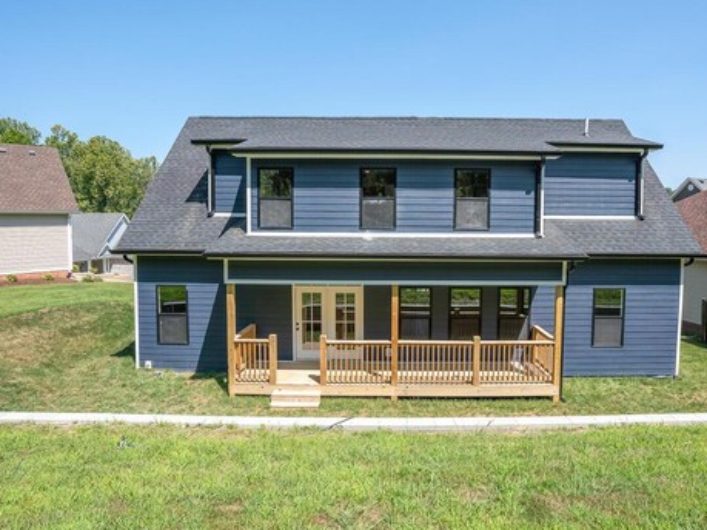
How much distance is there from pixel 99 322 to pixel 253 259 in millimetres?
9137

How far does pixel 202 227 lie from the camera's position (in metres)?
12.4

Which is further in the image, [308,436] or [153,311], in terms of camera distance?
[153,311]

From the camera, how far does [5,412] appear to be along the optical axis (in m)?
9.54

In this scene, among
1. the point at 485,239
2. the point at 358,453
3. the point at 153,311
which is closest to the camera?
the point at 358,453

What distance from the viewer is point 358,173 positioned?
10.9 metres

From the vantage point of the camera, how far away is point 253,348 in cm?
1097

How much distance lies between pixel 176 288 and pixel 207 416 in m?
4.25

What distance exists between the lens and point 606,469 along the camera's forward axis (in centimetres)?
619

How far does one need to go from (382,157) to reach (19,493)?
8.24m

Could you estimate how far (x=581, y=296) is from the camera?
1139cm

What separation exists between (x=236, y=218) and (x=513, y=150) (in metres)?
7.15

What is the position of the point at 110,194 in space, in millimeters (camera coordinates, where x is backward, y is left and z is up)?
(-58702, 28661, 8459)

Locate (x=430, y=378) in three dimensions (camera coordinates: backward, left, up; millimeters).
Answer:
(-10478, -1729, -2495)

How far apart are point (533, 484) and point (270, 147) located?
8261mm

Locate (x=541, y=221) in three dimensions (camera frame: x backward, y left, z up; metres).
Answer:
(-10.43, -4.31, 1.01)

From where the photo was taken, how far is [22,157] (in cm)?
2773

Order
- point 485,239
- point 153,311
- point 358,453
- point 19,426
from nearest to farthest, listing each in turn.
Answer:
point 358,453 → point 19,426 → point 485,239 → point 153,311

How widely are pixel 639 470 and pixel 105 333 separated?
1553 cm

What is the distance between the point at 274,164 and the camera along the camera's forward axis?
1105 cm

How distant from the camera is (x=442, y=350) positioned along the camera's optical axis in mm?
11169

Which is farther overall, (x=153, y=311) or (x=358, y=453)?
(x=153, y=311)

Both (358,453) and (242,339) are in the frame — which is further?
(242,339)
